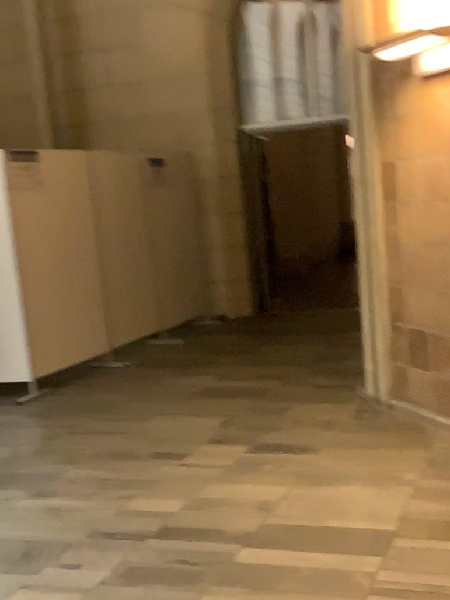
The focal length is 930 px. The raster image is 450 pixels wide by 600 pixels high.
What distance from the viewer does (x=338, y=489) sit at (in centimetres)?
445

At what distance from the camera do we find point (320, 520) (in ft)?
13.4

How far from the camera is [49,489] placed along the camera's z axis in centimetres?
474

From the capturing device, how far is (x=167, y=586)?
351 centimetres
